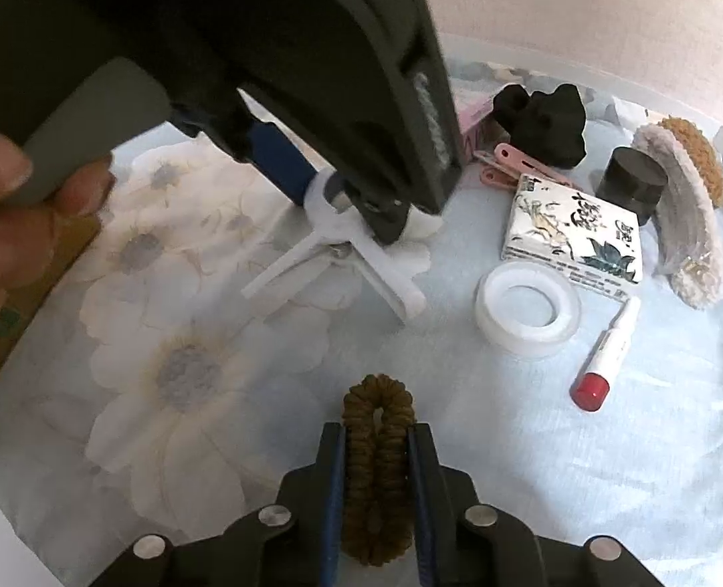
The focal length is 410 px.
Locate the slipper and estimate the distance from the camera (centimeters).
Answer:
(687, 198), 17.6 centimeters

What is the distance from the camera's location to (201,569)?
0.063 meters

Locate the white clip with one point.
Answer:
(347, 251)

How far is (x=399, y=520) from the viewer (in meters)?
0.104

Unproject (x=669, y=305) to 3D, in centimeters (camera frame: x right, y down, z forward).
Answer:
(15.8, 0.3, 16.8)

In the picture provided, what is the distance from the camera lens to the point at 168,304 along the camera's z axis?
19.0 centimetres

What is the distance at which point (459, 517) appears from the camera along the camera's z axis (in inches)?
2.95

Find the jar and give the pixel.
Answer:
(633,185)

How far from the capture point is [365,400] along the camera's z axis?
0.423ft

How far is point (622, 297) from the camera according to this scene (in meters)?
0.170

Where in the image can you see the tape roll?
[526,305]

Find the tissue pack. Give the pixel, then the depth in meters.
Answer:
(574, 239), 0.180 meters

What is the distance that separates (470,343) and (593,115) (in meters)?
0.230

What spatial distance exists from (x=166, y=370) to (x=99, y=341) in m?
0.048

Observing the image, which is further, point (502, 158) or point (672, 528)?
point (502, 158)

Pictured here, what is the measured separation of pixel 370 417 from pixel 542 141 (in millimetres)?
179

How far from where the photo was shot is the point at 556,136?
203 millimetres

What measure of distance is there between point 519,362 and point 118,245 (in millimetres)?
228

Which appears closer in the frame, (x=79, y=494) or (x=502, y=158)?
(x=79, y=494)

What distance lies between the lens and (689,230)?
171 millimetres

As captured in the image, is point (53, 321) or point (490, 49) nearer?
point (53, 321)

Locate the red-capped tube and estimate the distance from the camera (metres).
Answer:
(606, 355), 0.152 metres

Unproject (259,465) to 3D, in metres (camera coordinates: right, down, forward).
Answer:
(-0.039, 0.064, 0.143)
